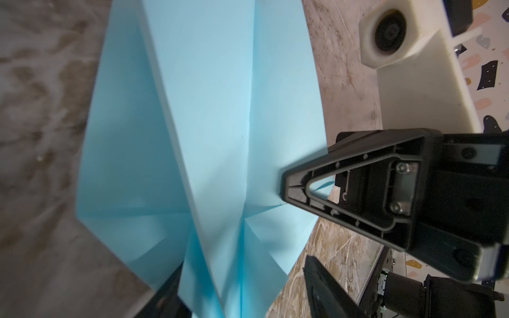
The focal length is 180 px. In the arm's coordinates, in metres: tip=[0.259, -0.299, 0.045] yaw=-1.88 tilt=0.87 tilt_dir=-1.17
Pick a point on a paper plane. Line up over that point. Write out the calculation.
Paper plane: at (206, 123)
Where the gripper would land: (214, 251)
Error right in the picture ≈ -0.030 m
Error up in the picture ≈ 0.065 m
Picture right, in the arm's axes = (cos(yaw), sin(yaw)) = (cos(-1.88), sin(-1.88)) = (-0.304, -0.953)
Picture up, in the arm's axes = (-sin(yaw), cos(yaw)) = (0.953, -0.304)
Move = error right × picture right + error up × picture up = -0.030 × (-0.304, -0.953) + 0.065 × (0.953, -0.304) = (0.071, 0.009) m
New position = tip + move = (0.259, -0.299) + (0.071, 0.009) = (0.330, -0.290) m
Length of the move = √(0.071² + 0.009²) = 0.072 m
Lined up to begin with (within 0.02 m)? 0.072 ≥ 0.02, so no
